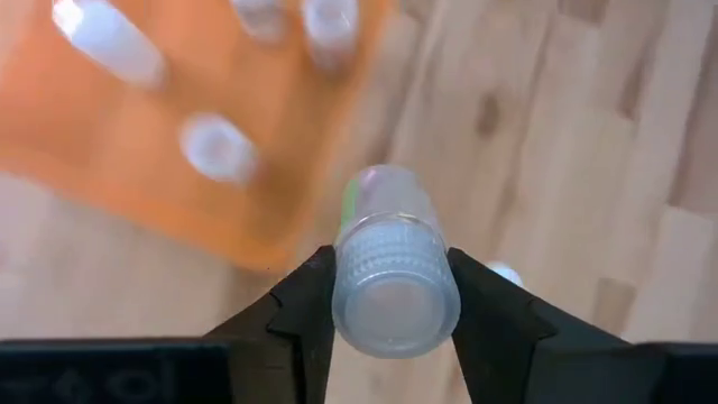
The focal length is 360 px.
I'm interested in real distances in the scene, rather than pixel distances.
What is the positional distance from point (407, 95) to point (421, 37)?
0.05m

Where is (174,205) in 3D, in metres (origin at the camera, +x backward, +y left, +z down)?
(-0.258, 0.134, 0.000)

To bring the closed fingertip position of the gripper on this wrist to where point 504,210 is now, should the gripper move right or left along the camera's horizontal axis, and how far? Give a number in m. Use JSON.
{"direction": "right", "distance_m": 0.099}

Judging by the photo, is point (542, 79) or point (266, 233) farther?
point (542, 79)

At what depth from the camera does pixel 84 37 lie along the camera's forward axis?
0.663 feet

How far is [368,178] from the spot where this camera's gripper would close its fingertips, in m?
0.04

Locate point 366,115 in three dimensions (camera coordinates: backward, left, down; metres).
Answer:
(-0.273, -0.003, -0.068)

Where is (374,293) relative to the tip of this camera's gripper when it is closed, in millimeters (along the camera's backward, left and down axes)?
(26, 7, 1)

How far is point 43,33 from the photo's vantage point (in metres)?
0.26

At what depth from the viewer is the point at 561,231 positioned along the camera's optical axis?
279mm

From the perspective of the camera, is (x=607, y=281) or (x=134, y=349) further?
(x=607, y=281)

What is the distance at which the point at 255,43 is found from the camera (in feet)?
0.89

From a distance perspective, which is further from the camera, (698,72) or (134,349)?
(698,72)

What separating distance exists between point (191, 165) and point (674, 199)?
1.232 feet

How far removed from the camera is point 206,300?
0.840ft

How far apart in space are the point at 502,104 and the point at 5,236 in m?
0.37

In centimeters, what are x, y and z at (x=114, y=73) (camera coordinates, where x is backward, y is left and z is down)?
(-23.6, 16.2, -8.6)

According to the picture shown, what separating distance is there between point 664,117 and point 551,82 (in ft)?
0.33

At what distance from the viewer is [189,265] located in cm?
25.7

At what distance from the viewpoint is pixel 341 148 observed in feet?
0.89

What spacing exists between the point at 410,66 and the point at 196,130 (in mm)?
163

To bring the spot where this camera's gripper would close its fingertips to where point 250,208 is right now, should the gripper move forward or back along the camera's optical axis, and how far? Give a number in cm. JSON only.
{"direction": "forward", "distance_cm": 15.3}

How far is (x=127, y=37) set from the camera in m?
0.21

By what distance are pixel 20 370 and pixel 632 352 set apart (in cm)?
6.3

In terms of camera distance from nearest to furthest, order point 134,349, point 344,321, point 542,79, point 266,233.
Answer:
1. point 134,349
2. point 344,321
3. point 266,233
4. point 542,79

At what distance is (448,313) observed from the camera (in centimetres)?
8.6

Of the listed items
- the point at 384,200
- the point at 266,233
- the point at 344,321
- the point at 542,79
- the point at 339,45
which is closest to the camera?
the point at 344,321
